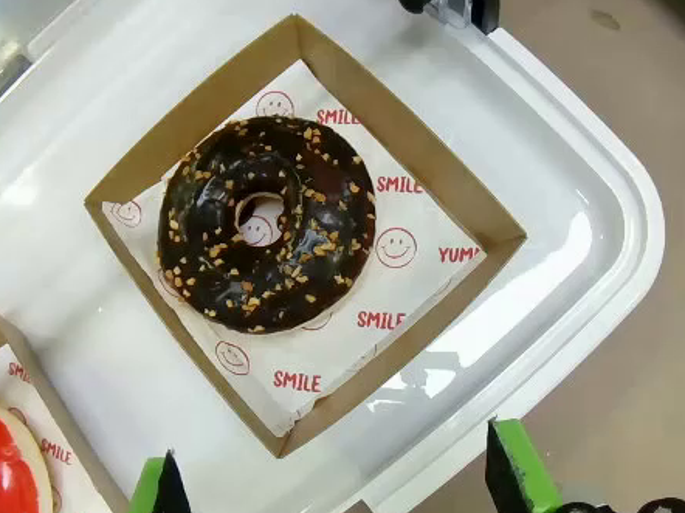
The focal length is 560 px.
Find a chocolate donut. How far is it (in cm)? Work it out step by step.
Location: (258, 290)
Edge pixels: (160, 224), (374, 224)
Span in the image = 374 - 160 = 214 px
Actual span ~ 8.8 cm
Depth = focal length * actual span / span in the image = 560 * 8.8 / 214 = 23.0 cm
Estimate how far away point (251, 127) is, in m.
0.23
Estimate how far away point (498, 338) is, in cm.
22.8
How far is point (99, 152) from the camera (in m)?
0.27
